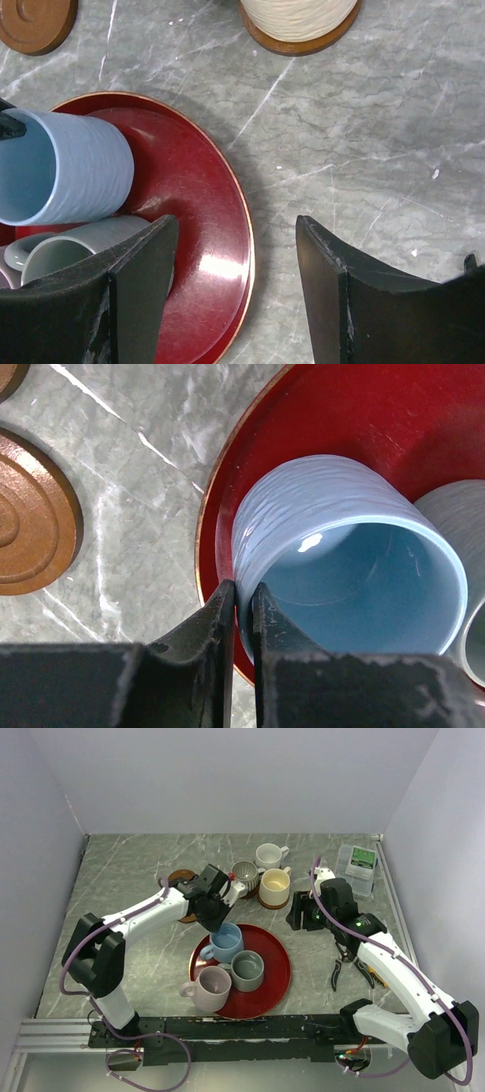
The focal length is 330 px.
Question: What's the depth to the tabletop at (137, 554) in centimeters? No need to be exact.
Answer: 23 cm

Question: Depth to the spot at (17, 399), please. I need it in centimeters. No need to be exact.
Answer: 19 cm

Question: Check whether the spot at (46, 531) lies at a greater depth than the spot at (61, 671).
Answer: yep

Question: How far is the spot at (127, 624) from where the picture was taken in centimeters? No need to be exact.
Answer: 25 cm

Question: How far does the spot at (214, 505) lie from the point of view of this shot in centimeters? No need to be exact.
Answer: 20 cm

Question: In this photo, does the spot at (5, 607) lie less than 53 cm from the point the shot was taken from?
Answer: yep

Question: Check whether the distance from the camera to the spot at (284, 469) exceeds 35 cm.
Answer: nope

